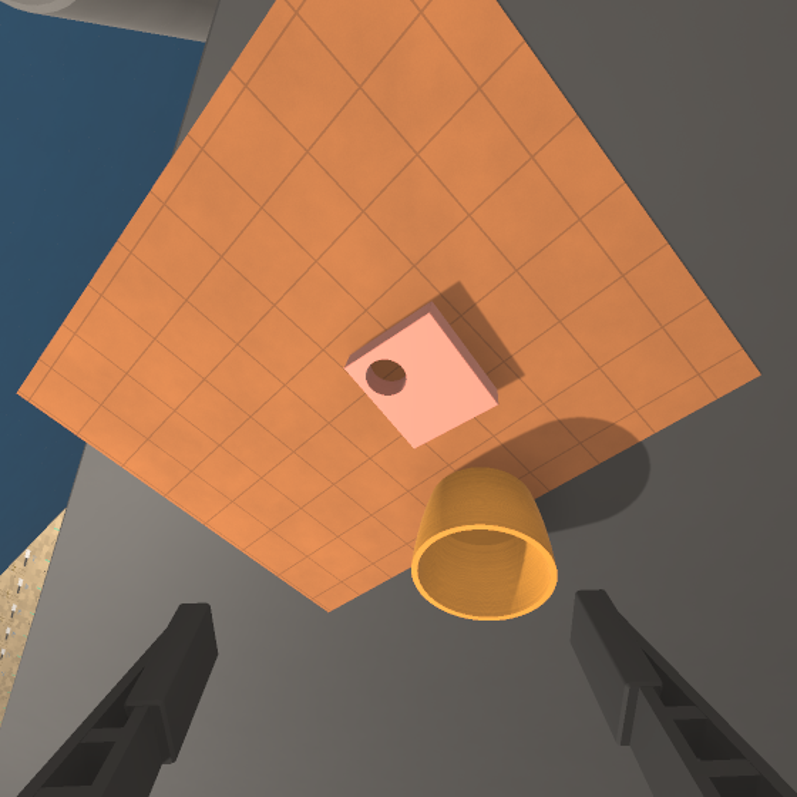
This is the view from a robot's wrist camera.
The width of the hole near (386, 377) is 29 mm.
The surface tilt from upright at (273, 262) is 90 degrees.
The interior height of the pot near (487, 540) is 66 mm.
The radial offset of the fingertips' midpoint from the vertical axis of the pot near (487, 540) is 215 mm.
